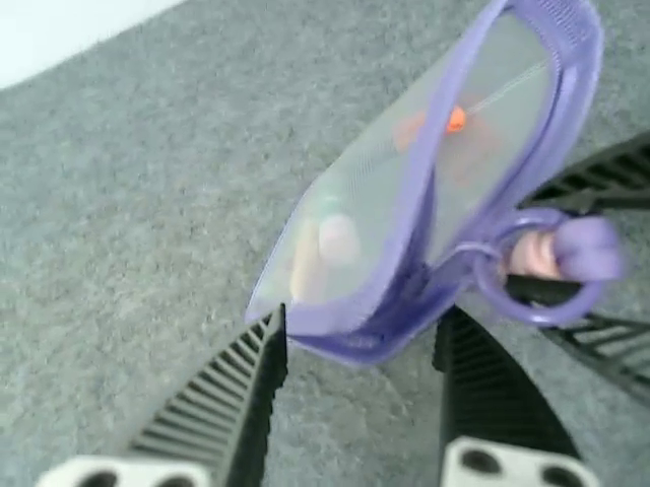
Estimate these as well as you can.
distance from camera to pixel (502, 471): 2.8 inches.
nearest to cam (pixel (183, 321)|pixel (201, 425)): Pixel (201, 425).
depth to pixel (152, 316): 12.5 inches.
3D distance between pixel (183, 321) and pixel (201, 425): 9.4 inches.
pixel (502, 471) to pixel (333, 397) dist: 8.7 inches.
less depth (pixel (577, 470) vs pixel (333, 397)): Pixel (577, 470).
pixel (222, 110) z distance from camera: 14.8 inches.
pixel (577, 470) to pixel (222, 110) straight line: 14.1 inches.
